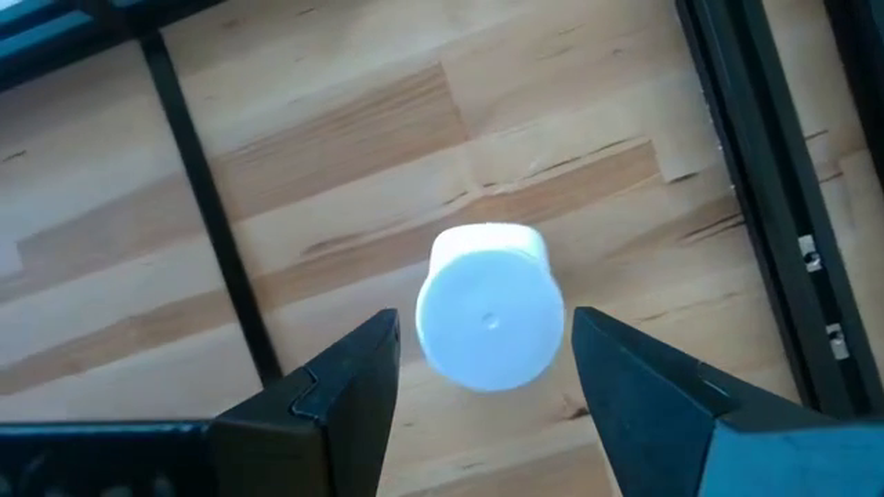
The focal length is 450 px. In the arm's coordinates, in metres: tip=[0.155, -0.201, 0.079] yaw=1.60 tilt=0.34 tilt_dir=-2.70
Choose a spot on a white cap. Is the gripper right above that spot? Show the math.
White cap: at (489, 316)
Spot straight below the gripper: (495, 315)
Error right in the picture ~ -0.002 m
Error up in the picture ~ -0.001 m
Picture right, in the arm's axes = (cos(yaw), sin(yaw)) = (cos(1.60), sin(1.60)) = (-0.029, 1.000)
Picture up, in the arm's axes = (-sin(yaw), cos(yaw)) = (-1.000, -0.029)
Move = error right * picture right + error up * picture up = -0.002 * (-0.029, 1.000) + (-0.001) * (-1.000, -0.029) = (0.001, -0.002) m
Goal = tip + move = (0.155, -0.201) + (0.001, -0.002) = (0.156, -0.203) m
Length of the move = sqrt(0.001**2 + (-0.002)**2) = 0.002 m
Lined up (within 0.02 m)? 0.002 < 0.02, so yes
